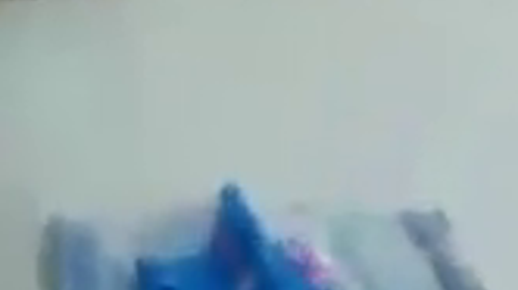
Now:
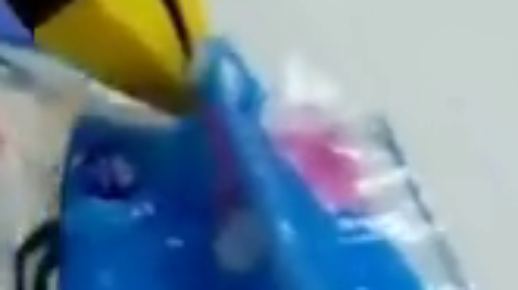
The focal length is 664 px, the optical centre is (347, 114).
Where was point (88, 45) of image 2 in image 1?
moved
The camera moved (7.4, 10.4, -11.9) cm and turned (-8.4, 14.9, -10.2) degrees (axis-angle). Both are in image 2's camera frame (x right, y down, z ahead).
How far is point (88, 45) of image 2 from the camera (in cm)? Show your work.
In image 1: it moved, so can't triangulate
Depth by eye ~ 15.7 cm
